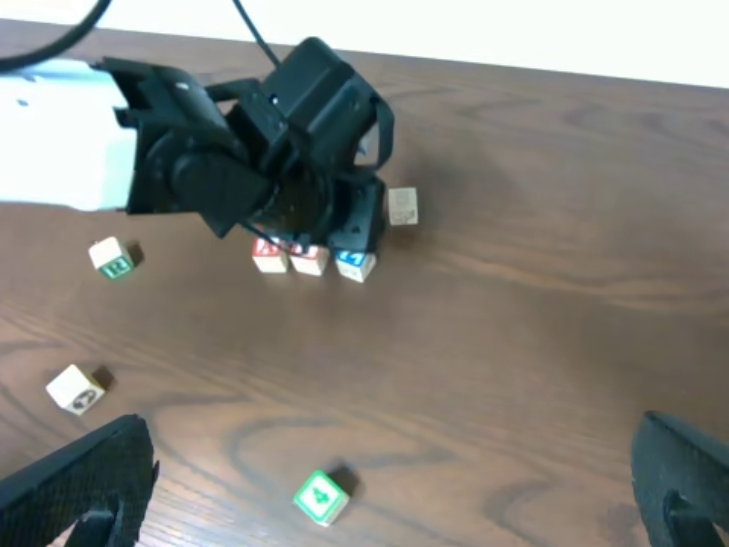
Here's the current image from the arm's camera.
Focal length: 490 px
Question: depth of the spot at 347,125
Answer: ~31.5cm.

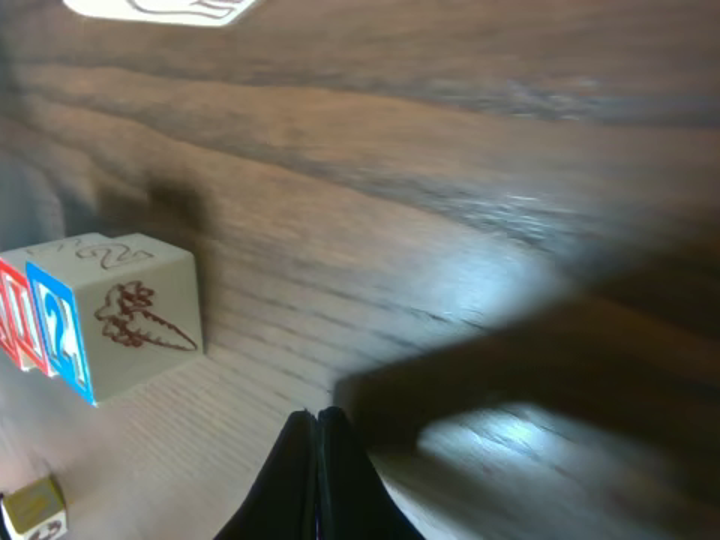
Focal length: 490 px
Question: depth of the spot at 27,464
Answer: ~35.3cm.

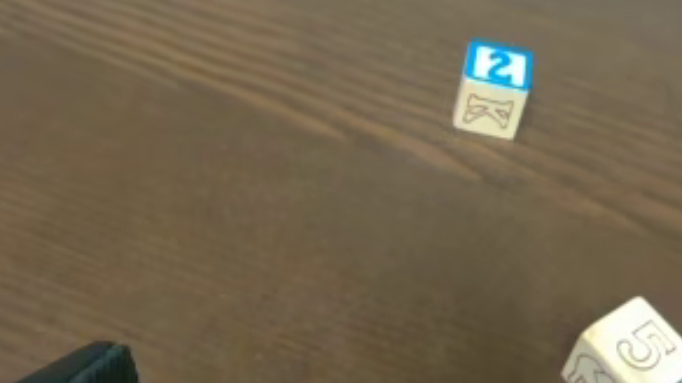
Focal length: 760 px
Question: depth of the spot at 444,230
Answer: ~30.3cm.

